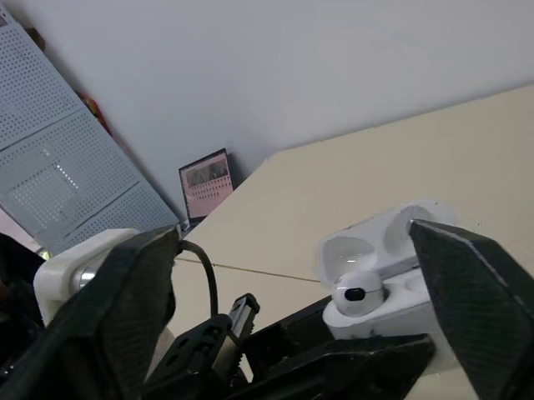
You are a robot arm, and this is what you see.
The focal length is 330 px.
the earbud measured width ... 1.7 cm
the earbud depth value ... 11.0 cm
